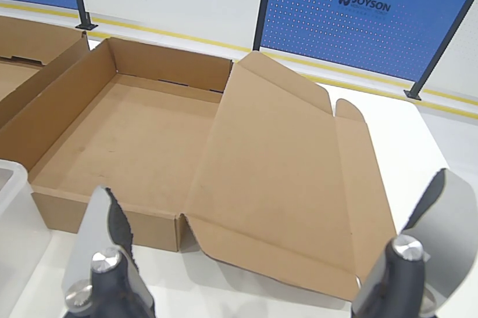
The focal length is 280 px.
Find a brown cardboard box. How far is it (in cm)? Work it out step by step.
Location: (273, 179)
Opposite edges: (23, 108), (385, 195)
Size in the image = sqrt((385 - 23)**2 + (195 - 108)**2) = 372 px
True size ~ 48.1 cm
Depth = focal length * true size / size in the image = 280 * 48.1 / 372 = 36.2 cm
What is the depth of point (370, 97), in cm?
60.4
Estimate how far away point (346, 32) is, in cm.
218.1
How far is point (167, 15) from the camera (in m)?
2.238
